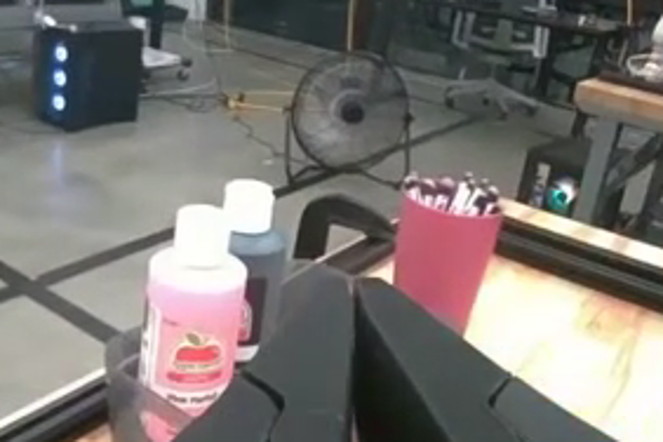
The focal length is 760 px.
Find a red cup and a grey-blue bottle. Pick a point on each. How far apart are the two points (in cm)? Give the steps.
Red cup: at (443, 243), depth: about 54.8 cm
Grey-blue bottle: at (259, 248), depth: about 41.0 cm
Offset across the image: about 12.6 cm
Depth offset = 54.8 - 41.0 = 13.8 cm
Total distance = sqrt(offset across the image^2 + depth offset^2) = sqrt(12.6^2 + 13.8^2) = 18.7 cm
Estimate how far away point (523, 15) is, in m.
3.819
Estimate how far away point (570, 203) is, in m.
2.478
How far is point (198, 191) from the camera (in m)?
3.166
